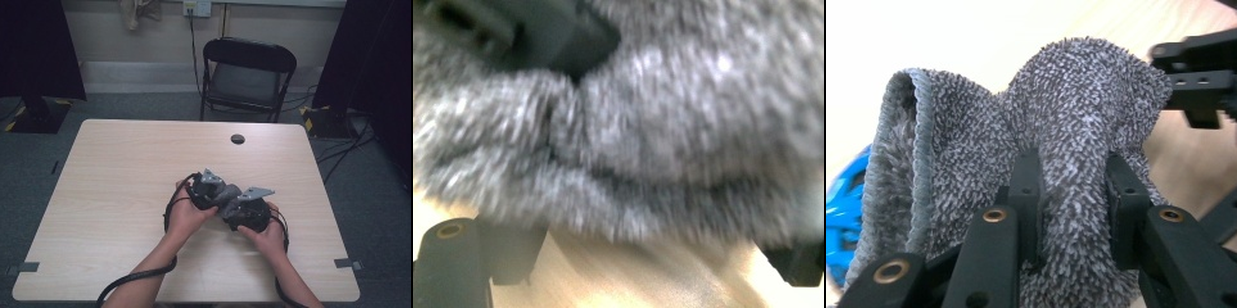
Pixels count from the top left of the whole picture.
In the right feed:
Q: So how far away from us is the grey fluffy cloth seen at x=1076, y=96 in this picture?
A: The camera is 8.4cm from the grey fluffy cloth seen at x=1076, y=96.
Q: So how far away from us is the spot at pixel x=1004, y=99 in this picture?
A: The camera is 10.7cm from the spot at pixel x=1004, y=99.
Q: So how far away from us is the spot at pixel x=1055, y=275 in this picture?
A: The camera is 6.6cm from the spot at pixel x=1055, y=275.
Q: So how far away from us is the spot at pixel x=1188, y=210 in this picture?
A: The camera is 16.4cm from the spot at pixel x=1188, y=210.
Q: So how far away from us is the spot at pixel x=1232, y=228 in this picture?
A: The camera is 9.8cm from the spot at pixel x=1232, y=228.
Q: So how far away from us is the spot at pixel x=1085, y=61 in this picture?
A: The camera is 9.1cm from the spot at pixel x=1085, y=61.
